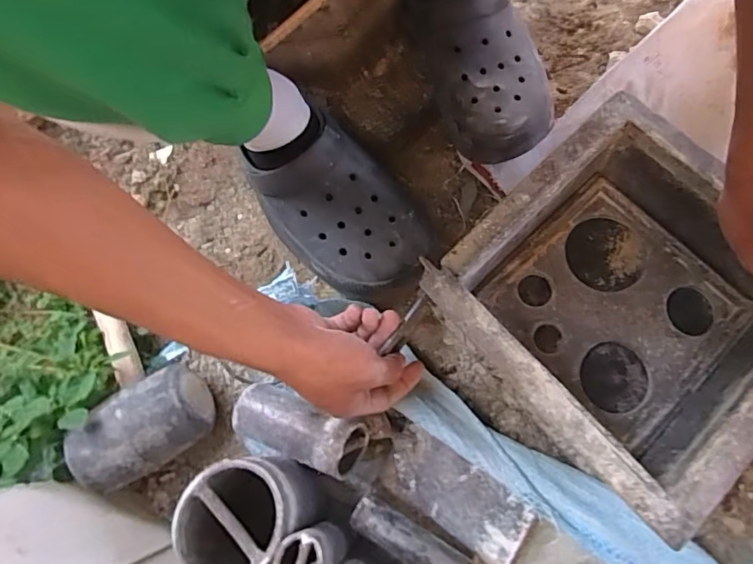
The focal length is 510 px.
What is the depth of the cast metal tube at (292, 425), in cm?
42.0
